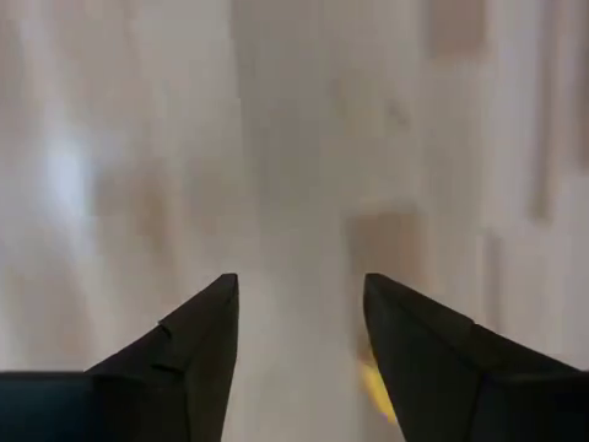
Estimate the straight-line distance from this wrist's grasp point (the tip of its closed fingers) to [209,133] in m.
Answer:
0.104

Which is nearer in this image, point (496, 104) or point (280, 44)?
point (280, 44)

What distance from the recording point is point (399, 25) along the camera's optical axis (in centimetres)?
20.1

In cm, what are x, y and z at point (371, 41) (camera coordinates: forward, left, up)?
(19.8, -3.7, 8.8)

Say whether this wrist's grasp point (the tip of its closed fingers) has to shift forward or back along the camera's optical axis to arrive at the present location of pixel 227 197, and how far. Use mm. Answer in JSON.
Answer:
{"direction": "forward", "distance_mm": 82}

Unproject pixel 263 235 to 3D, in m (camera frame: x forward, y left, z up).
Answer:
(0.202, 0.016, -0.007)

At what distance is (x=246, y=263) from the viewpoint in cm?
20.2

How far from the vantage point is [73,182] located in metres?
0.169

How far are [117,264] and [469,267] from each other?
0.650 feet

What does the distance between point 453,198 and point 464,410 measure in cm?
18.4

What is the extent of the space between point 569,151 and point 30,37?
291mm

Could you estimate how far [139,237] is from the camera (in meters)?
0.183

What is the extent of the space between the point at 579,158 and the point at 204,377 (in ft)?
0.891

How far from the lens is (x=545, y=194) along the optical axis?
0.823 feet

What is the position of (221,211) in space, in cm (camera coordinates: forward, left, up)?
(19.3, 3.6, 0.4)

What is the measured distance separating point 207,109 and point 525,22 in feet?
0.583

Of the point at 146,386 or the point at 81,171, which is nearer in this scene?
the point at 146,386

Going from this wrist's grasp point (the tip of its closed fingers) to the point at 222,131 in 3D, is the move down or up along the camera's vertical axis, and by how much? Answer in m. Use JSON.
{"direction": "up", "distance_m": 0.062}

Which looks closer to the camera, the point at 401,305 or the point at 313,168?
the point at 401,305

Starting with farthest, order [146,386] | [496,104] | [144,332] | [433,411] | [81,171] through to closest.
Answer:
[496,104], [144,332], [81,171], [433,411], [146,386]

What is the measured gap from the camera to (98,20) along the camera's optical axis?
0.526 ft

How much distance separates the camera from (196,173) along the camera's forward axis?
0.186 metres

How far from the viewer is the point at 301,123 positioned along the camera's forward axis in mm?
196

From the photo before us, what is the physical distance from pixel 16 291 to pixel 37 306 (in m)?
0.011

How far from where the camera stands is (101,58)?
0.163 m

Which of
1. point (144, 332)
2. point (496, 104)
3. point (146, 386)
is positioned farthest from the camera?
point (496, 104)

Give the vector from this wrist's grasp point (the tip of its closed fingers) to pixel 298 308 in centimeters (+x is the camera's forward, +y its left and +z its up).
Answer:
(10.6, 0.0, -2.7)
